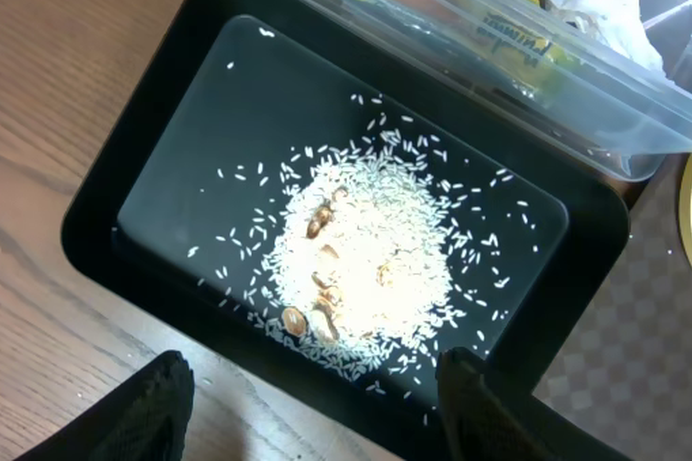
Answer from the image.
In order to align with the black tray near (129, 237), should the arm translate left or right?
Left
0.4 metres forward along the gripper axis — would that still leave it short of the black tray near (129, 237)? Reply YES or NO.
NO
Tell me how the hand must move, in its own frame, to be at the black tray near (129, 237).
Left 0.112 metres, then down 0.061 metres, then forward 0.172 metres
